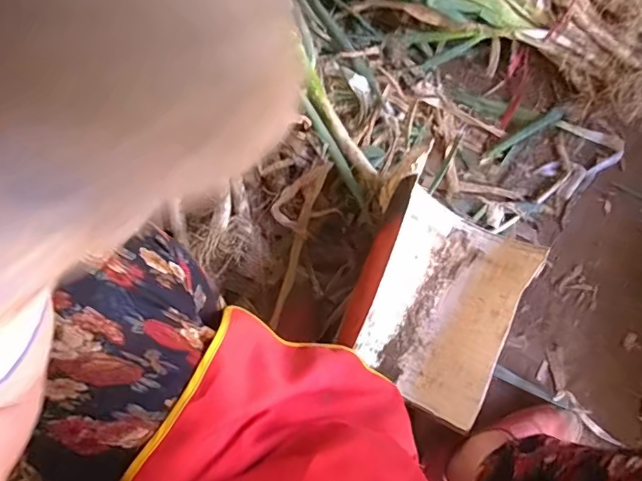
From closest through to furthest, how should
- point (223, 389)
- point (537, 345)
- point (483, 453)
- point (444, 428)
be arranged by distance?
point (223, 389) < point (483, 453) < point (444, 428) < point (537, 345)

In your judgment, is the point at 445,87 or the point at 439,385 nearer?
the point at 439,385

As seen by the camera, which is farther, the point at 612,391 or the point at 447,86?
the point at 447,86

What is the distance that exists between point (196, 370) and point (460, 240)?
56.2 centimetres

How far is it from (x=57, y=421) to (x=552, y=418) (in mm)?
686

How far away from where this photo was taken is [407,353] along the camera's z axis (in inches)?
31.39

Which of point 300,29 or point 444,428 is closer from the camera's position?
point 444,428

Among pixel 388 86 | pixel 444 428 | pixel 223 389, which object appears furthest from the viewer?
pixel 388 86

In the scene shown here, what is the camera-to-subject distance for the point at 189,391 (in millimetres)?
407

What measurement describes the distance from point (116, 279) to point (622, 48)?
0.900 meters

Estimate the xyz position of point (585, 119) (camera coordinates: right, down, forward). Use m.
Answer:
(0.503, -0.229, 0.925)

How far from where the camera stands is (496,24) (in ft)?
2.853

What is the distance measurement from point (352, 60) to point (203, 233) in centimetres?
43.5

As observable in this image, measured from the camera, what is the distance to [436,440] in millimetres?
739

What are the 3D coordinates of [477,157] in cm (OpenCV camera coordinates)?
(29.4, -15.6, 91.7)

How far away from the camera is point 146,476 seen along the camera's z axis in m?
0.377

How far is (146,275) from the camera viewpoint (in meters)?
0.387

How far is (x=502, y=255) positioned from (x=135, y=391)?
0.645m

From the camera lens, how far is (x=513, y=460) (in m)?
0.600

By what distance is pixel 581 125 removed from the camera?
3.059 feet

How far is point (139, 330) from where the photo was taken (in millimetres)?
380

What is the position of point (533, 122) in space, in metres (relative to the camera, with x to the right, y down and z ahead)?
(0.412, -0.228, 0.944)

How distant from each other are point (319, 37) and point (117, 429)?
0.777m
